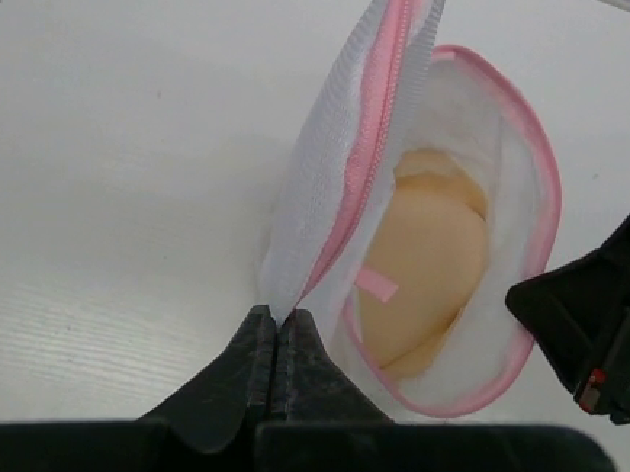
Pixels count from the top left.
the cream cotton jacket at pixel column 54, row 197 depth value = not visible
distance from camera to the laundry bag at pixel column 497, row 215 = 37 centimeters
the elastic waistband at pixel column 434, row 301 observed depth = not in this picture
